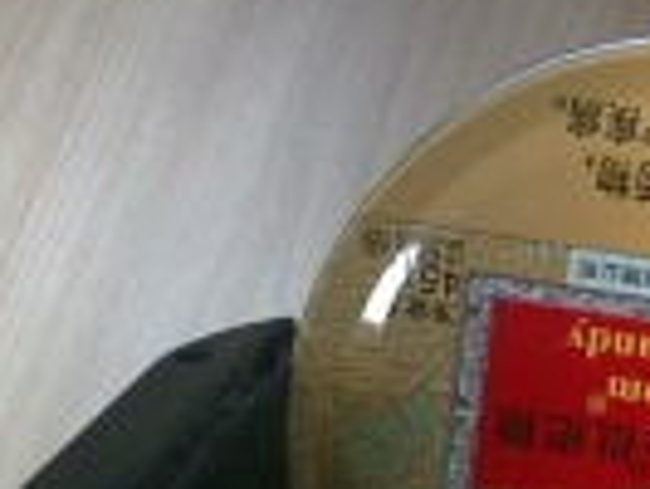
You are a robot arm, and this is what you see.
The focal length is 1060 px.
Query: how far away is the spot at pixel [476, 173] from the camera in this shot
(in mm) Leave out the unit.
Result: 84
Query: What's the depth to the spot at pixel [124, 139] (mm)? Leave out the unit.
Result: 280
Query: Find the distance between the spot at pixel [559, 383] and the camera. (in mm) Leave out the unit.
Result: 83
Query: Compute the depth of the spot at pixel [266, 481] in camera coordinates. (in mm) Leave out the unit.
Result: 88
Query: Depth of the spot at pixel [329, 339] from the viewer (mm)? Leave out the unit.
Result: 90
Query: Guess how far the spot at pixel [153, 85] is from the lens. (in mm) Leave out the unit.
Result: 277
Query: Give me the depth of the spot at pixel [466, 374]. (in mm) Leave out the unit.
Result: 85
